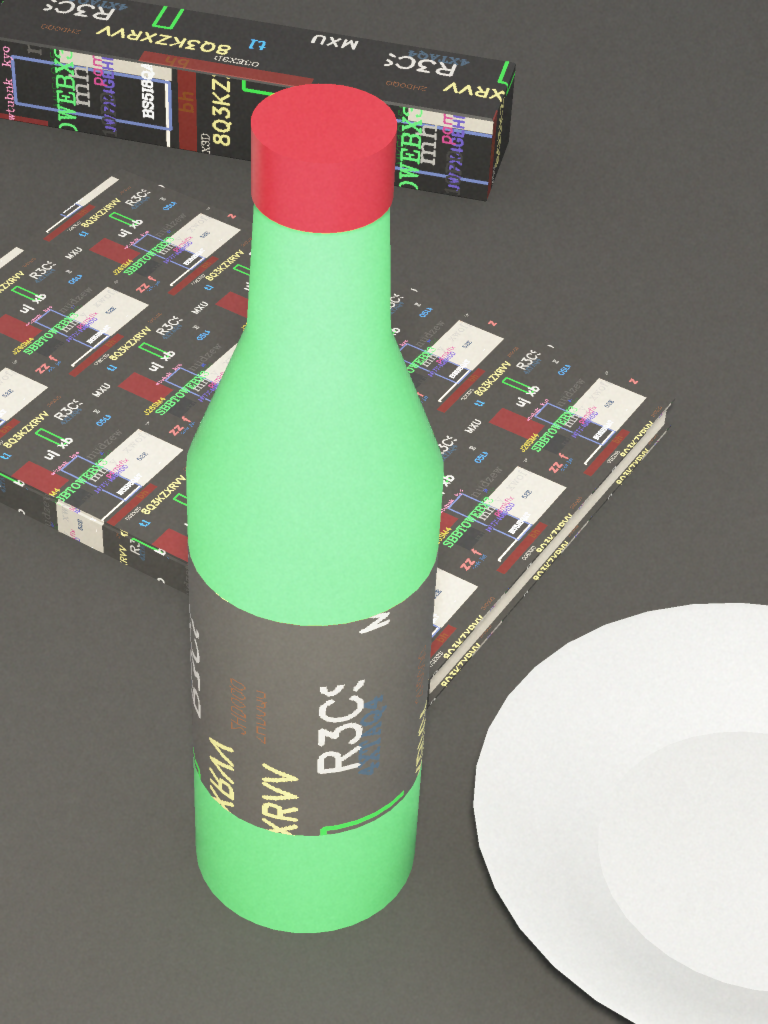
A grasp on the bottle requires a jaw opening of about six centimetres.
